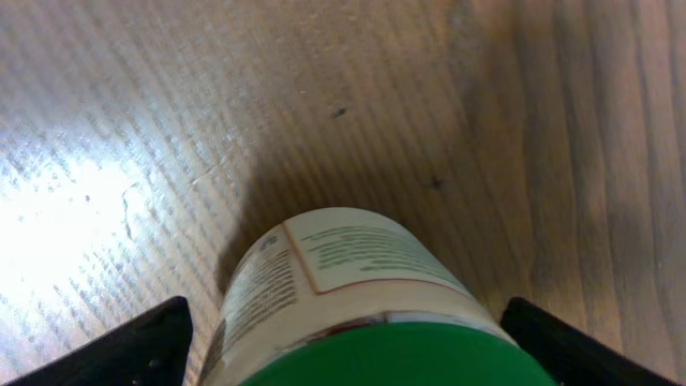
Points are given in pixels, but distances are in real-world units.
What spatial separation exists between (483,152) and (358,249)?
0.195 ft

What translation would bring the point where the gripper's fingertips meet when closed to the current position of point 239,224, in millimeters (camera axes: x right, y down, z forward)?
(-32, -24, 13)

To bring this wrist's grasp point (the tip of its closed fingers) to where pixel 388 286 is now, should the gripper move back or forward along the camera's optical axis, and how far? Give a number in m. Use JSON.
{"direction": "back", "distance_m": 0.029}

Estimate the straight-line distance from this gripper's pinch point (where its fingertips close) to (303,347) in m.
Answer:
0.04

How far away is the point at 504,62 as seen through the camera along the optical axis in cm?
10.8

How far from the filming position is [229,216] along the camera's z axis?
0.350 ft

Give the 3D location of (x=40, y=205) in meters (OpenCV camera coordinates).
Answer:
(-0.086, 0.003, 0.097)

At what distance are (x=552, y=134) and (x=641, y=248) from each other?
2.55 inches

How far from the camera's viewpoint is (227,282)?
0.367ft

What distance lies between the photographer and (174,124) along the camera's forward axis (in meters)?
0.10

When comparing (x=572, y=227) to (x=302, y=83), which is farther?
(x=572, y=227)

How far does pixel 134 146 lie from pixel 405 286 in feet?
0.27

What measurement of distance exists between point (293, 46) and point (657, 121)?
129 millimetres

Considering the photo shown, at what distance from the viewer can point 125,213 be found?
0.333 feet

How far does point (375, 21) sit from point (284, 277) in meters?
0.07

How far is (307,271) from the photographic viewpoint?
75 mm

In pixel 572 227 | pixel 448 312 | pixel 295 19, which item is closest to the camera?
pixel 448 312

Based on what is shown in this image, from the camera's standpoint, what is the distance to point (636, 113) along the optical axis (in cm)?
12.0

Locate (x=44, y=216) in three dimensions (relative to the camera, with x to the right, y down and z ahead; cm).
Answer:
(-8.6, 0.6, 9.8)

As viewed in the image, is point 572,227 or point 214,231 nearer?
point 214,231

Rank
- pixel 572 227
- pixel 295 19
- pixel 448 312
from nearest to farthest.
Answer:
pixel 448 312 < pixel 295 19 < pixel 572 227

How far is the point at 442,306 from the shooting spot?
2.52 inches

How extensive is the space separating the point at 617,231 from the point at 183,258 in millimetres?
156

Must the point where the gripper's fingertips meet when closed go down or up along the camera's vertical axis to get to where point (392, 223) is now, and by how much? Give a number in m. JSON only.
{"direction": "up", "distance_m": 0.024}

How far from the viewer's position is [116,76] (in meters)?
0.09

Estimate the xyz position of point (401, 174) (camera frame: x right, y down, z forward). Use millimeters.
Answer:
(18, -6, 112)
